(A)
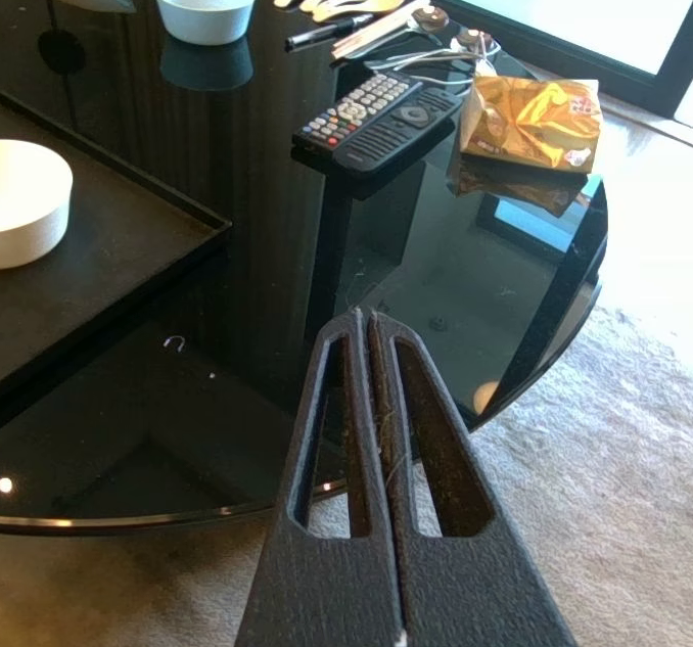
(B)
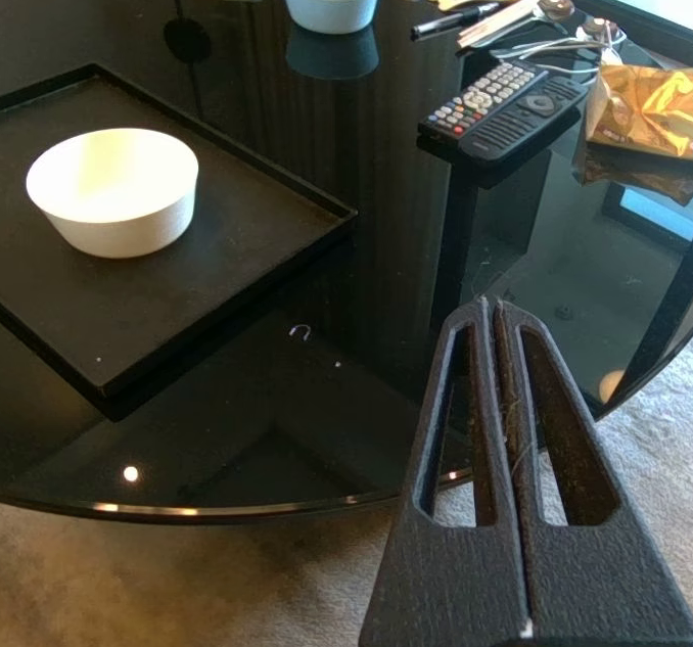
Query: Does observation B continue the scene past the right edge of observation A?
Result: No
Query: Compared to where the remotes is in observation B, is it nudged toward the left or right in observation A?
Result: Left
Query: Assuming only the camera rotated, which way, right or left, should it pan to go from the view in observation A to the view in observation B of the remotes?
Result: Left
